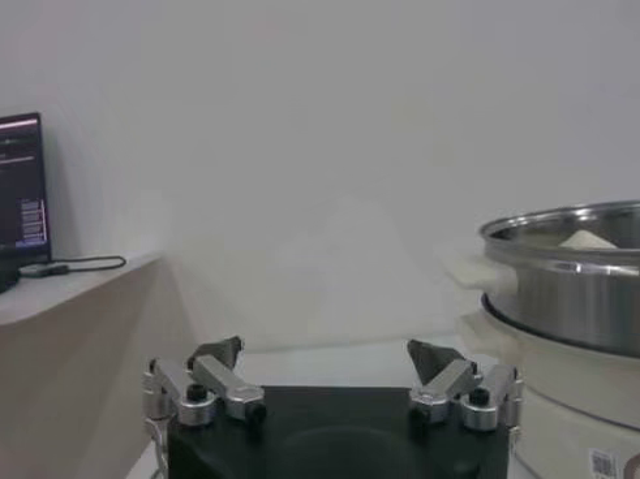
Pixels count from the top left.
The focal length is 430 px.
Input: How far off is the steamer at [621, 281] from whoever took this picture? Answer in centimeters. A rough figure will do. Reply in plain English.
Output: 29 cm or so.
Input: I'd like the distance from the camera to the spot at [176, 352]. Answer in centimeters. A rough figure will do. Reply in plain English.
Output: Maybe 79 cm.
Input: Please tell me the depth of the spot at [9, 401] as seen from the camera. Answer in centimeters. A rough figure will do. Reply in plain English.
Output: The spot at [9, 401] sits about 83 cm away.
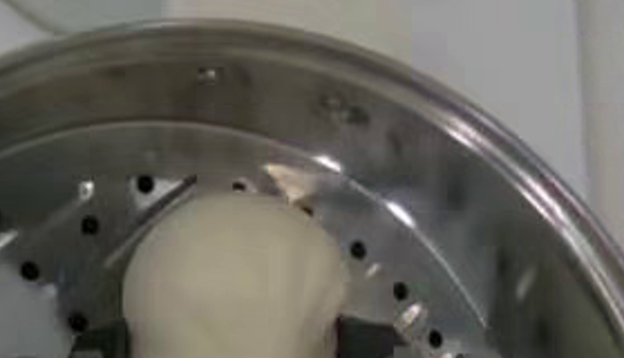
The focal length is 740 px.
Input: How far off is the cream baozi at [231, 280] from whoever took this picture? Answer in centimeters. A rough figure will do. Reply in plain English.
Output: 23 cm or so.
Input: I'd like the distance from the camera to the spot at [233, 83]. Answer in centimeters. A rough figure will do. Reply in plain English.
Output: Maybe 23 cm.
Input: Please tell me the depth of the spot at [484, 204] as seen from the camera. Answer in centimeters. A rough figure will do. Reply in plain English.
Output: The spot at [484, 204] sits about 25 cm away.
